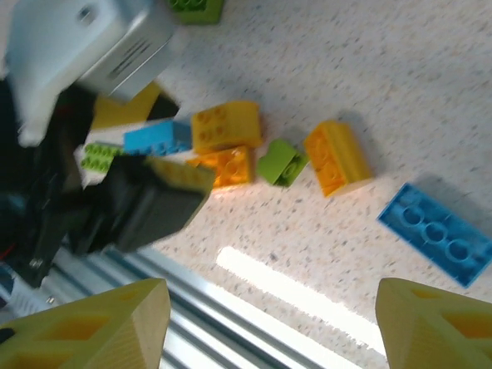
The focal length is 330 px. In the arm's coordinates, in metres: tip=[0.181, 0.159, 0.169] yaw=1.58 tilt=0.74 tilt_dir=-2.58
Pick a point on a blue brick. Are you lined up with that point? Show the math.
Blue brick: pixel (439, 233)
Spot straight below the gripper: (367, 250)
Gap right in the picture ≈ 0.047 m
Gap up in the picture ≈ 0.013 m
Picture right, in the arm's axes = (cos(yaw), sin(yaw)) = (cos(1.58), sin(1.58)) = (-0.009, 1.000)
Picture up, in the arm's axes = (-sin(yaw), cos(yaw)) = (-1.000, -0.009)
Move = gap right × picture right + gap up × picture up = 0.047 × (-0.009, 1.000) + 0.013 × (-1.000, -0.009) = (-0.013, 0.047) m
Goal = tip + move = (0.181, 0.159) + (-0.013, 0.047) = (0.168, 0.206) m
Length of the move = √((-0.013)² + 0.047²) = 0.049 m
Lined up (within 0.02 m)? 0.049 ≥ 0.02, so no
